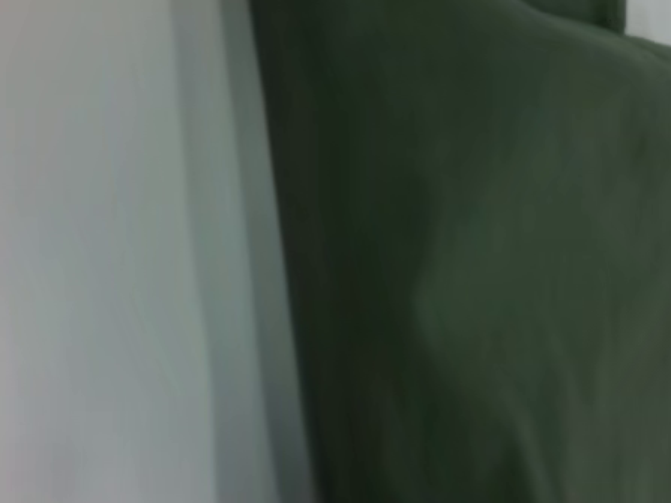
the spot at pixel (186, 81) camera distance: 0.19 m.
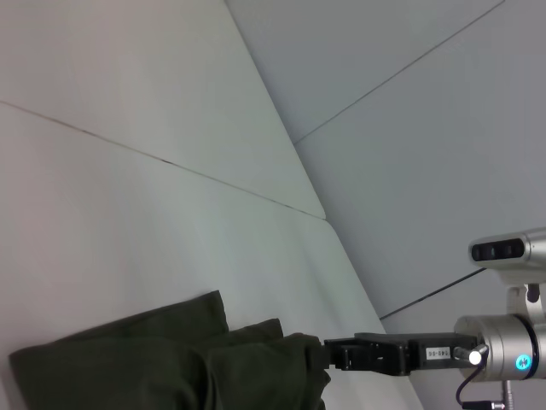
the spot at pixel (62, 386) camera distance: 0.29 m.
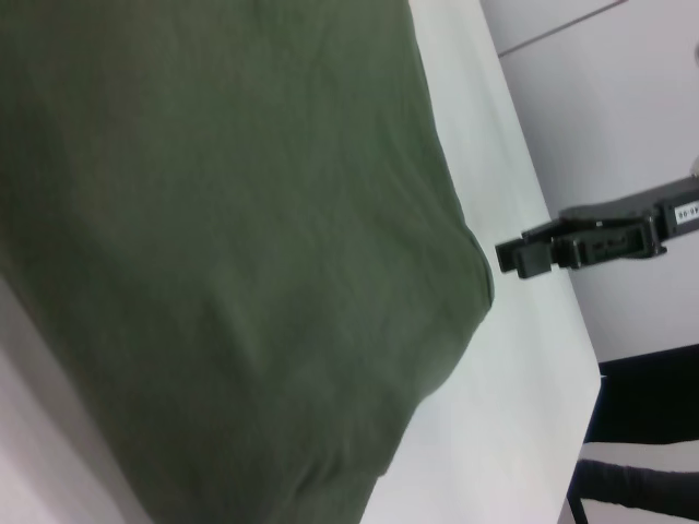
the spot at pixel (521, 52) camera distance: 0.75 m.
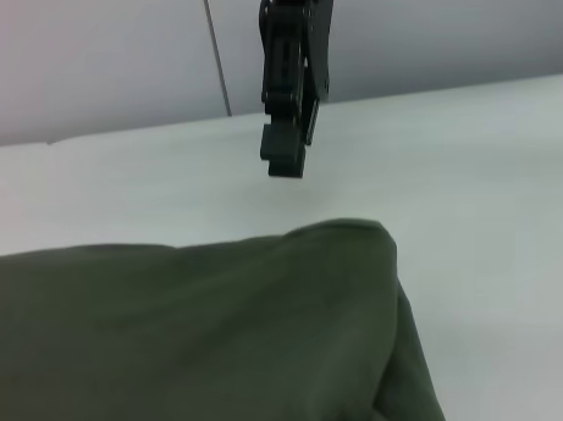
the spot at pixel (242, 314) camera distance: 0.30 m.
